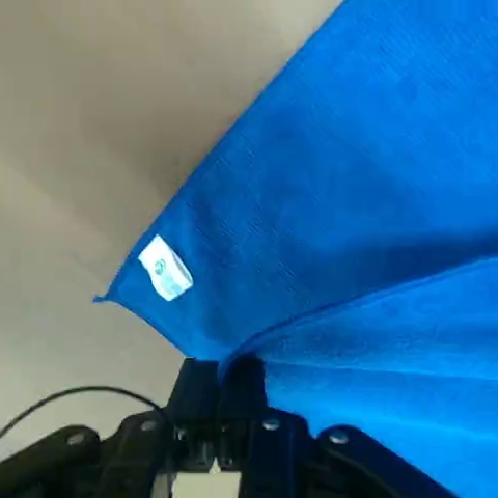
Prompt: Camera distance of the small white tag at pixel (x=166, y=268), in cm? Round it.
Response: 24 cm.

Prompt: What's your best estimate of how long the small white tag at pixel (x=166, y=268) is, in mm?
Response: 35 mm.

